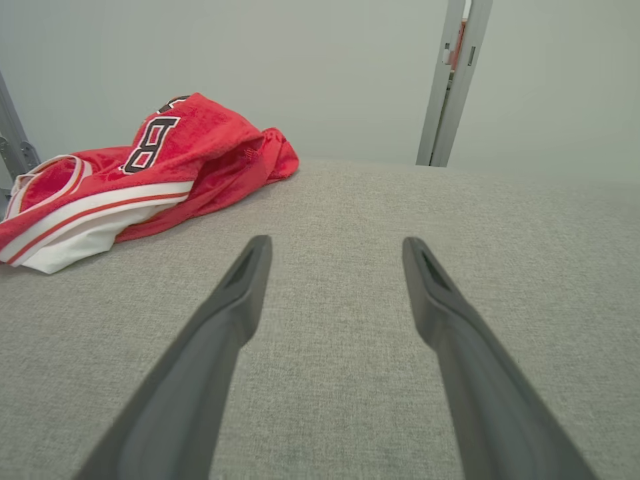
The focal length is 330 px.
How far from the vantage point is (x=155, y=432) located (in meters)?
0.055

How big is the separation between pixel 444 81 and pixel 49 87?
0.878 meters

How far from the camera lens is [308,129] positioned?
0.729 metres

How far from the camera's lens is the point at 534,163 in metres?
0.733

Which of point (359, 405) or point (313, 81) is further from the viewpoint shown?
point (313, 81)

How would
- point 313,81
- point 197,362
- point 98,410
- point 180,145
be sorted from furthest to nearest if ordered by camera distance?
point 313,81
point 180,145
point 98,410
point 197,362

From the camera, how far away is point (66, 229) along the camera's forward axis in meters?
0.249

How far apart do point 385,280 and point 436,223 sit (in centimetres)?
10.2

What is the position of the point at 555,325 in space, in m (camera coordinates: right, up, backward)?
(0.164, -0.060, -0.221)

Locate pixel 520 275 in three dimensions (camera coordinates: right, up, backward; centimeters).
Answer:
(16.2, -2.9, -25.8)

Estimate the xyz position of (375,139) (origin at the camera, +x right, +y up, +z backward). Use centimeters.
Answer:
(12.6, 23.0, -73.2)

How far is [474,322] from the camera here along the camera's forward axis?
73 mm

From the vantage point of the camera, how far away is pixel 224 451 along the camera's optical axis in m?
0.165

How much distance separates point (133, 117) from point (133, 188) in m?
0.610

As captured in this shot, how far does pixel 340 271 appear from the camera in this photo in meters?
0.257

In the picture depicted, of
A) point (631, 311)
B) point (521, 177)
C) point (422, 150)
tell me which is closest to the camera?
point (631, 311)

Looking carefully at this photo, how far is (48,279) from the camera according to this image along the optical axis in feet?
0.821

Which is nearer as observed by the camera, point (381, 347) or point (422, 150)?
point (381, 347)

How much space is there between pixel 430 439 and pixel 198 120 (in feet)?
1.033

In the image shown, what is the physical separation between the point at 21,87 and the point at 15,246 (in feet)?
2.457

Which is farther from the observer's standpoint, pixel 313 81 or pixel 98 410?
pixel 313 81

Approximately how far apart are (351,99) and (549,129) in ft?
1.445

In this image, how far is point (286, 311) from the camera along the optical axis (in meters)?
0.226
